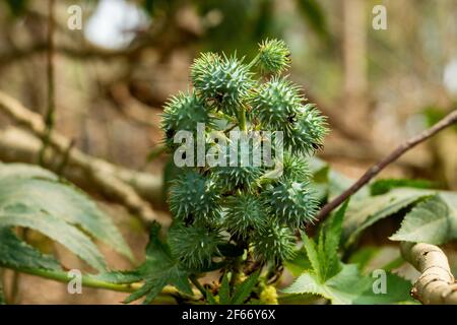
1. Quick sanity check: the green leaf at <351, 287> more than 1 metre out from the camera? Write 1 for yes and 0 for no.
0
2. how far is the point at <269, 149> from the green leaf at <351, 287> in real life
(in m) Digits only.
0.097
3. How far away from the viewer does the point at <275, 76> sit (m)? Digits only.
0.556
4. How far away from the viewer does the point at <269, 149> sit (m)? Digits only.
0.553
